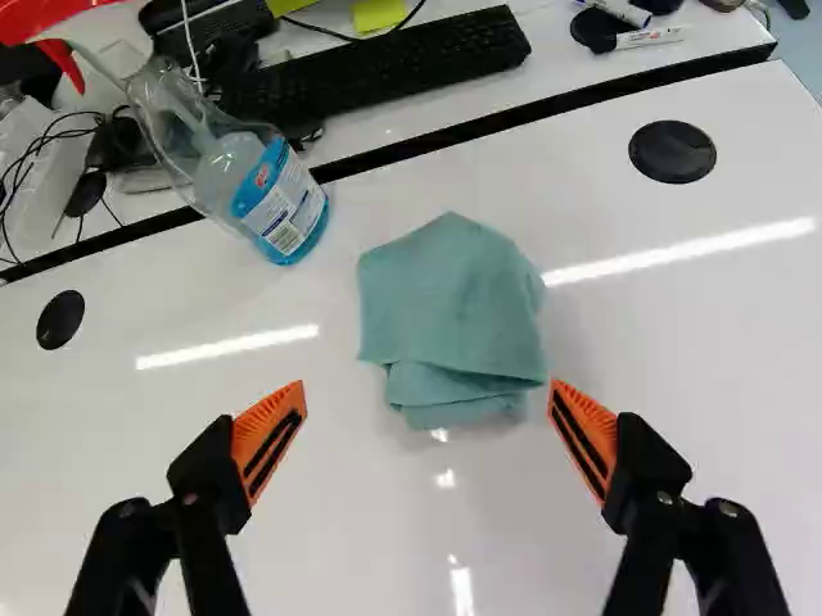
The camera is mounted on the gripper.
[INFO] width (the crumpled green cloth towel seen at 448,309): 183 millimetres.
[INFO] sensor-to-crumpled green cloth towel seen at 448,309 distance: 274 millimetres.
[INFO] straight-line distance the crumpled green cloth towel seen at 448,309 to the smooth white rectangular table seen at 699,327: 239 millimetres.
